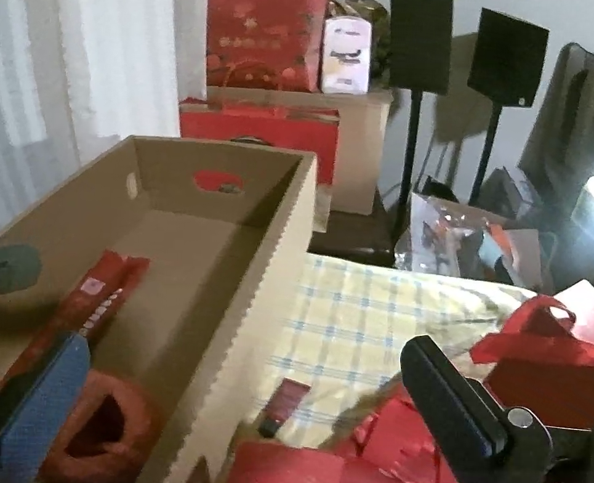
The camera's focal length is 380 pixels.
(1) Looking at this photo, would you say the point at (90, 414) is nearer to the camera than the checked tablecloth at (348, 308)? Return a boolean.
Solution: true
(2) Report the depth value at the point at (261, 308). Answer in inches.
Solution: 10.0
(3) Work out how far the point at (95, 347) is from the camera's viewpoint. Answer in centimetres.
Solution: 30.2
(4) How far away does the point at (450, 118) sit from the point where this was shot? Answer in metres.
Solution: 1.033
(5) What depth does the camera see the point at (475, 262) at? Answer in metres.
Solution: 0.700
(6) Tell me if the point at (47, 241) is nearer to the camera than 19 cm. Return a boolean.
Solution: false
